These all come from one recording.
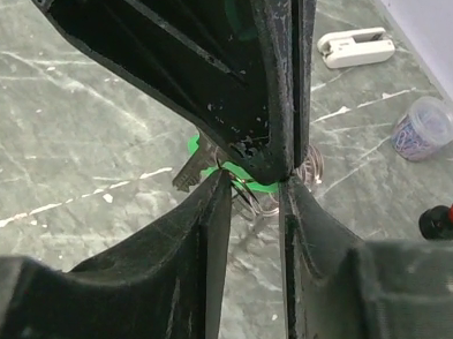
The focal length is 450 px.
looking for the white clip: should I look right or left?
Right.
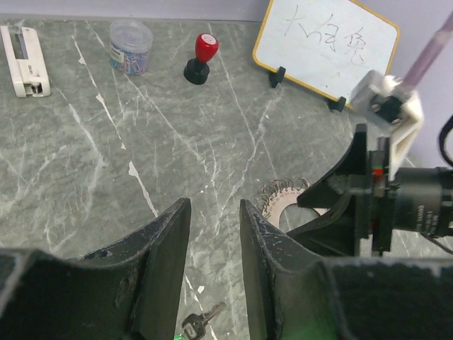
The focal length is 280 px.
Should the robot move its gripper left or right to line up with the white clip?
Left.
